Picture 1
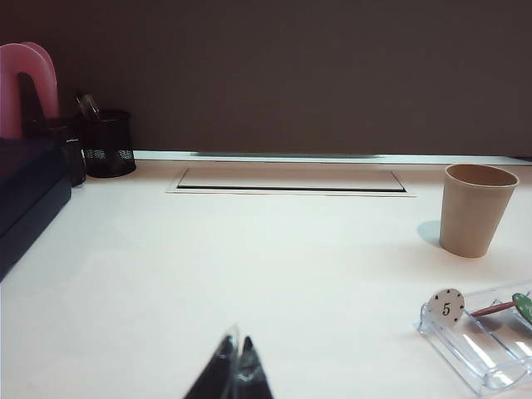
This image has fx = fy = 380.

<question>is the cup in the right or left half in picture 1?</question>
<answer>Right</answer>
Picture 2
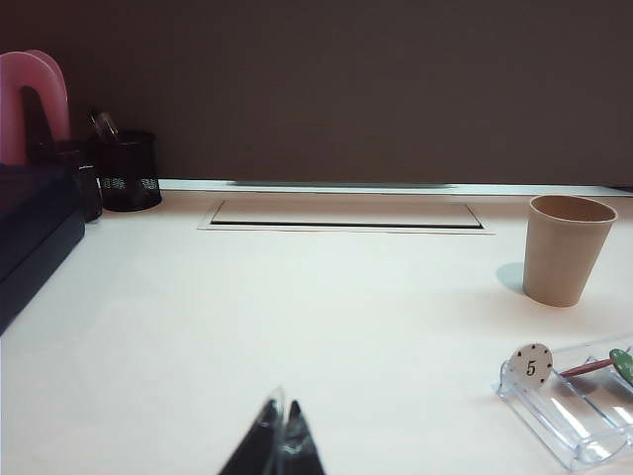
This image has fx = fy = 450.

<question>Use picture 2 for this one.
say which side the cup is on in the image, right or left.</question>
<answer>Right</answer>
